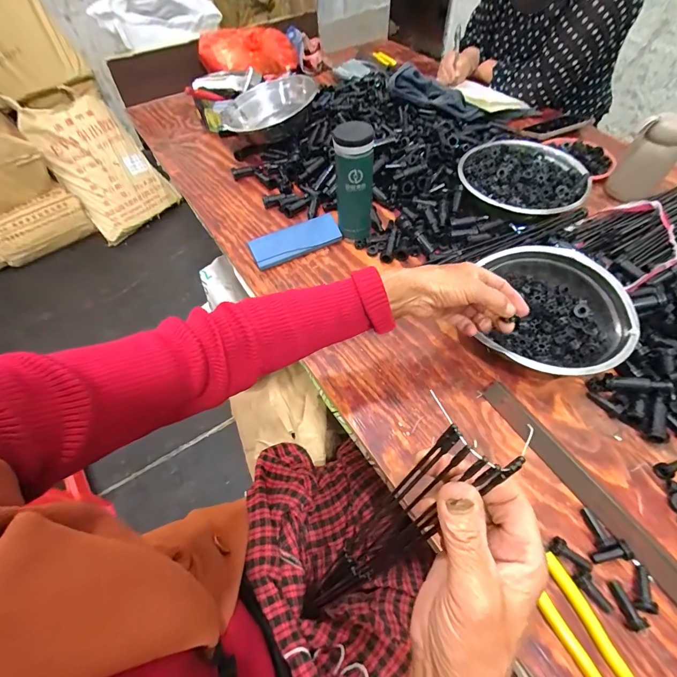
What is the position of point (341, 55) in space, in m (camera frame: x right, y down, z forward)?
(0.010, -0.984, 1.248)

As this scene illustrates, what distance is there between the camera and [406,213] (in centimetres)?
66.5

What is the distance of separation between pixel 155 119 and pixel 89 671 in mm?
1303

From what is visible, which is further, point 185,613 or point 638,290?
point 638,290

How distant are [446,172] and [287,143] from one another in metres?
0.376

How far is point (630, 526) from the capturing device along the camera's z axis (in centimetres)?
36.9

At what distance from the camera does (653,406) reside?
445 mm

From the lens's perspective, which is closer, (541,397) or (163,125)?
(541,397)

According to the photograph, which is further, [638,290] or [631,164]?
[631,164]

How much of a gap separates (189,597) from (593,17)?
120.7cm

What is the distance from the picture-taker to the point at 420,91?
2.617 feet

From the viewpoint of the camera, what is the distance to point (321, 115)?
0.813 metres

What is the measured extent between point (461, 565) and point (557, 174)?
28.26 inches

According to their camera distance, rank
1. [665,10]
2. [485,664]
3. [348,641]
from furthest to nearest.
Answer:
[665,10] > [348,641] > [485,664]

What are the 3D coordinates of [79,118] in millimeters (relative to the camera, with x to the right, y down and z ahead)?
(-1430, -1215, 1974)

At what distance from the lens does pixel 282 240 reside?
2.090 feet

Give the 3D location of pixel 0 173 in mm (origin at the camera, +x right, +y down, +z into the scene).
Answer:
(-1639, -800, 1739)

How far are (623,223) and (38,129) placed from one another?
2607mm

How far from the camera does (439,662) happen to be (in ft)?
0.632

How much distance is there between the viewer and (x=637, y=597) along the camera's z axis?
0.342 m

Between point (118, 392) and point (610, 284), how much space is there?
1.898 ft

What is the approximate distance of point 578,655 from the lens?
32.5 centimetres

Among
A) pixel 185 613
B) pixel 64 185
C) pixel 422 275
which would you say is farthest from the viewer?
pixel 64 185
